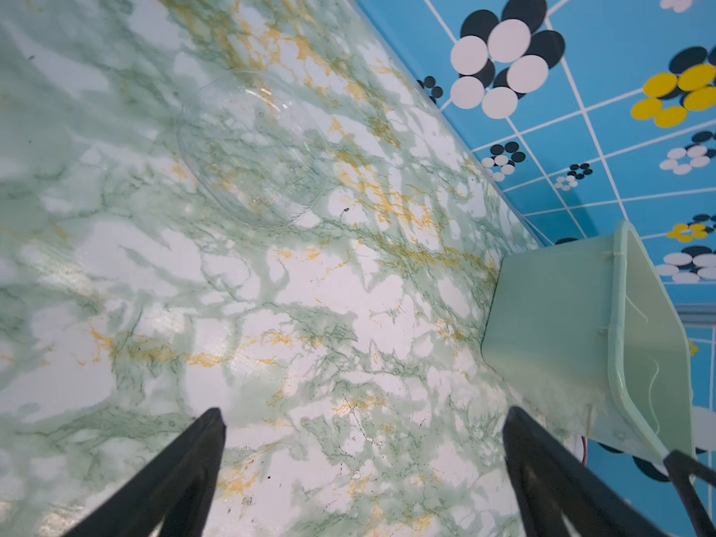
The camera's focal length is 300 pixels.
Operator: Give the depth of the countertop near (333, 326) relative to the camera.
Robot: approximately 35.5 cm
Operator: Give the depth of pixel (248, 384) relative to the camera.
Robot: approximately 29.4 cm
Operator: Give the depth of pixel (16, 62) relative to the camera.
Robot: approximately 21.8 cm
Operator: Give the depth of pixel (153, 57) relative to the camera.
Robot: approximately 26.9 cm
